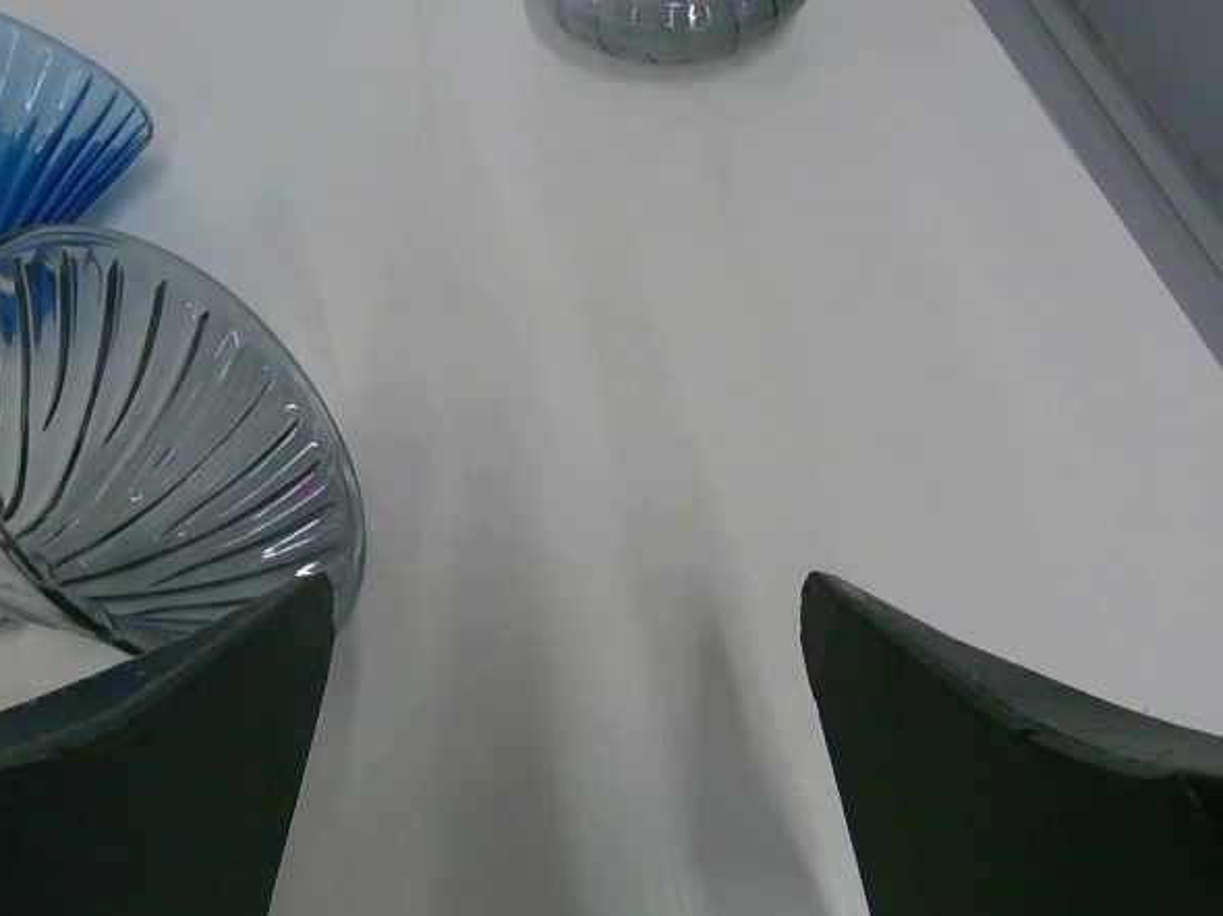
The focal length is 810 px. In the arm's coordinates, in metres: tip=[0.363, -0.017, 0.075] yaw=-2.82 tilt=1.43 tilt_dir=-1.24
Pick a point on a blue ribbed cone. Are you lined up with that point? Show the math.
Blue ribbed cone: pixel (13, 129)
Where the gripper would land, going straight down: (581, 696)
Gap right in the picture ≈ -0.183 m
Gap up in the picture ≈ 0.179 m
Picture right, in the arm's axes = (cos(yaw), sin(yaw)) = (cos(-2.82), sin(-2.82)) = (-0.949, -0.316)
Picture up, in the arm's axes = (-sin(yaw), cos(yaw)) = (0.316, -0.949)
Move = gap right × picture right + gap up × picture up = -0.183 × (-0.949, -0.316) + 0.179 × (0.316, -0.949) = (0.230, -0.112) m
New position = tip + move = (0.363, -0.017) + (0.230, -0.112) = (0.593, -0.129) m
Distance to move = √(0.230² + (-0.112)²) = 0.256 m
Lined up (within 0.02 m)? 0.256 ≥ 0.02, so no
